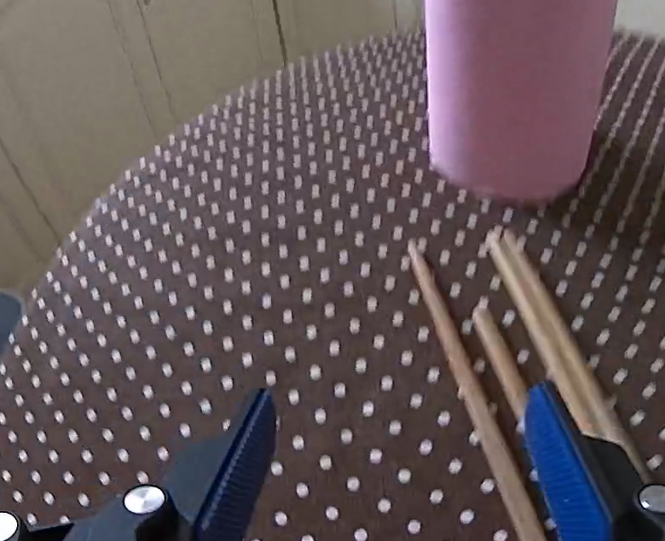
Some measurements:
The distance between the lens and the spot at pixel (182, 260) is 23.5 centimeters.
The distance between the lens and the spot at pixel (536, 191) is 22.6 centimeters.
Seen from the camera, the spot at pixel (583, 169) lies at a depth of 23.4 centimeters.
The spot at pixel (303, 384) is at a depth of 18.6 centimeters.
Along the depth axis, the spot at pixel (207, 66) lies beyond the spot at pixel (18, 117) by 38.8 centimeters.
